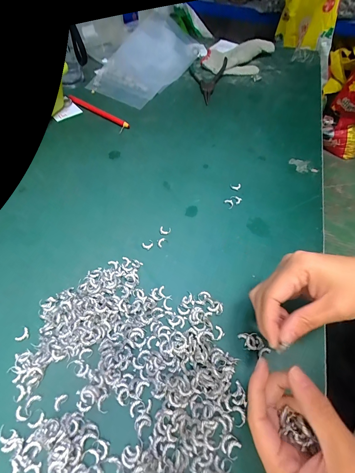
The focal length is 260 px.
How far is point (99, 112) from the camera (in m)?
0.496
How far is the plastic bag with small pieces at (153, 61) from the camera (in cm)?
60.0
